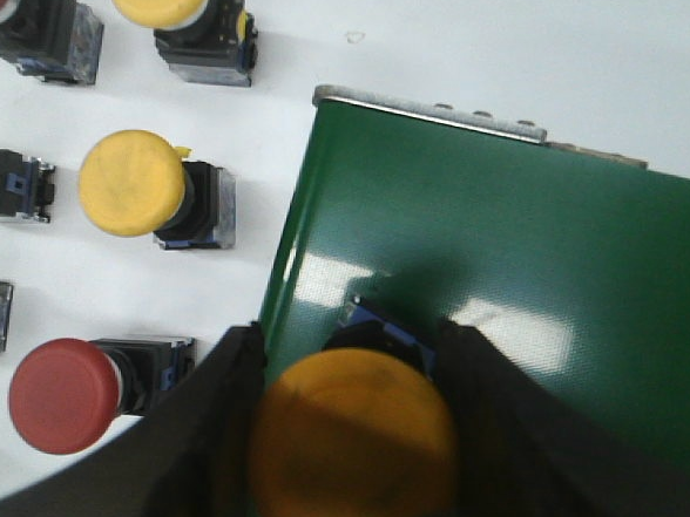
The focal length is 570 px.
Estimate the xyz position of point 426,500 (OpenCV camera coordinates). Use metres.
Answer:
(0.014, 0.040, 0.099)

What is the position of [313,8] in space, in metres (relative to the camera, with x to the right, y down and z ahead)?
(-0.015, -0.121, 0.274)

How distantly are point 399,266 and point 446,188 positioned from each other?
3.0 centimetres

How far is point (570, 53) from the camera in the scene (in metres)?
0.257

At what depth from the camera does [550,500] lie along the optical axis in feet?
0.236

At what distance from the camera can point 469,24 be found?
0.866 feet

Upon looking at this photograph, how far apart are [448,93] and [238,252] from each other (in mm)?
122

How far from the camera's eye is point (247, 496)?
0.109 meters

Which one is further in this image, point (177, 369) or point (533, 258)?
point (177, 369)

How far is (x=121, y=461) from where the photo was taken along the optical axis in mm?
72

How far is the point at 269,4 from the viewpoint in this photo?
0.909 feet

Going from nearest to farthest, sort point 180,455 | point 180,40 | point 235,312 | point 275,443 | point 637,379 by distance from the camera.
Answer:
point 180,455 < point 275,443 < point 637,379 < point 180,40 < point 235,312

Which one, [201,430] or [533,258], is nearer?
[201,430]

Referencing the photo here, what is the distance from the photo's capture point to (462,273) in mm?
188

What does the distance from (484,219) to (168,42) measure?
0.146 meters

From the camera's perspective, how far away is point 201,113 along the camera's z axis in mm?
277

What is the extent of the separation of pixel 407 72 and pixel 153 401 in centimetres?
18.1

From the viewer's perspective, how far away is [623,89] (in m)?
0.253

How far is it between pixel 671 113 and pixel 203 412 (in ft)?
0.811

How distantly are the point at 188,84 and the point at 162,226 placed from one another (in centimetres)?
9.2

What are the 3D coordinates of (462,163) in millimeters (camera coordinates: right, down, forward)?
(39, -32, 190)

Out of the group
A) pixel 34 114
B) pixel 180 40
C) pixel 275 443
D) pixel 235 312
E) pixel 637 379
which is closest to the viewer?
pixel 275 443

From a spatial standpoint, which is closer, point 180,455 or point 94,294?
point 180,455
